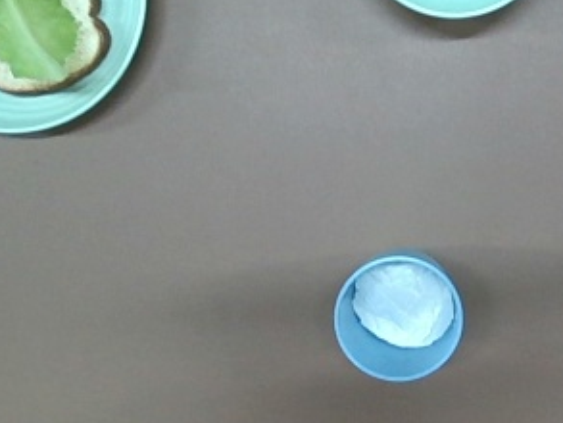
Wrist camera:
camera depth of the spot at (156, 258) = 0.579m
the spot at (264, 12) z distance from camera = 0.544m
range the spot at (248, 254) to the spot at (379, 360) = 0.127m
camera depth of the spot at (248, 254) = 0.566m
